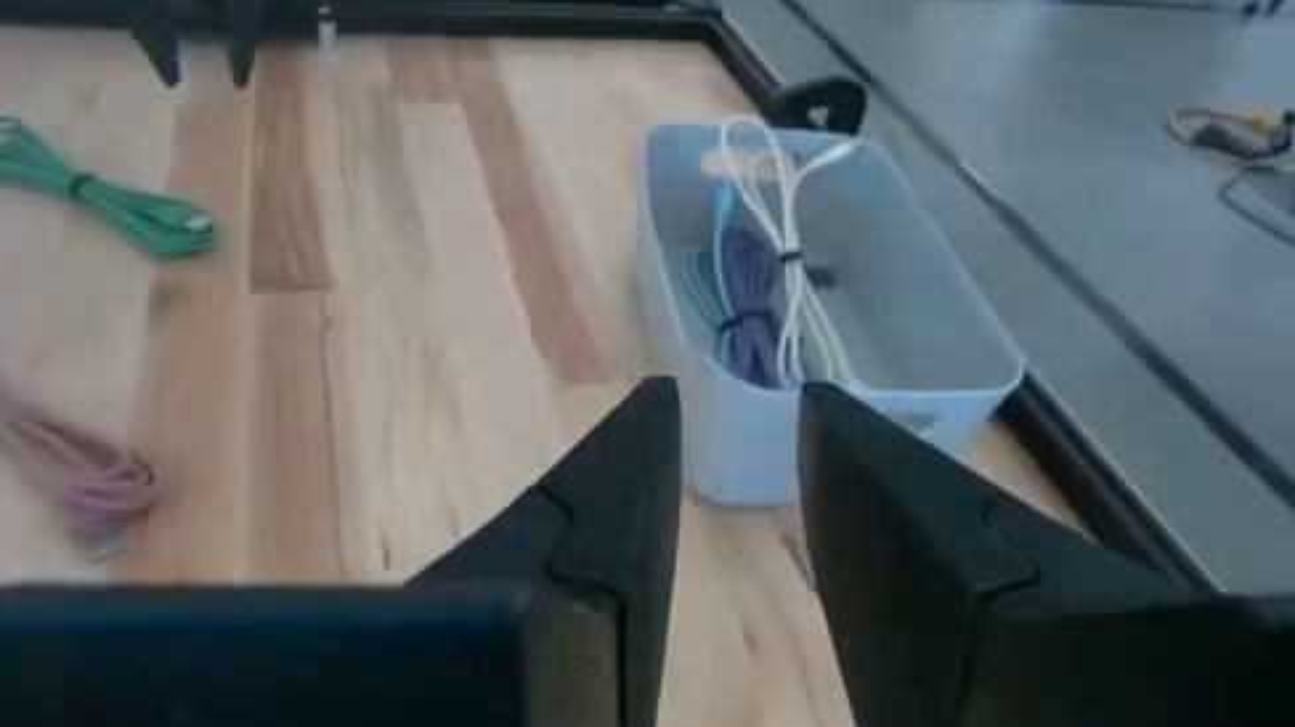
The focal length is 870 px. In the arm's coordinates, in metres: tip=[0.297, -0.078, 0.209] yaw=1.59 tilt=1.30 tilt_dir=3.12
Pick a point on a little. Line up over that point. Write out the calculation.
Little: at (736, 436)
Spot straight below the gripper: below the image
Error right in the image ≈ 0.050 m
Error up in the image ≈ 0.157 m
Image right, in the arm's axes = (cos(yaw), sin(yaw)) = (cos(1.59), sin(1.59)) = (-0.019, 1.000)
Image up, in the arm's axes = (-sin(yaw), cos(yaw)) = (-1.000, -0.019)
Move = error right × image right + error up × image up = 0.050 × (-0.019, 1.000) + 0.157 × (-1.000, -0.019) = (-0.158, 0.047) m
New position = tip + move = (0.297, -0.078) + (-0.158, 0.047) = (0.139, -0.031) m
Distance to move = √((-0.158)² + 0.047²) = 0.165 m
Lined up already (within 0.02 m)? 0.165 ≥ 0.02, so no
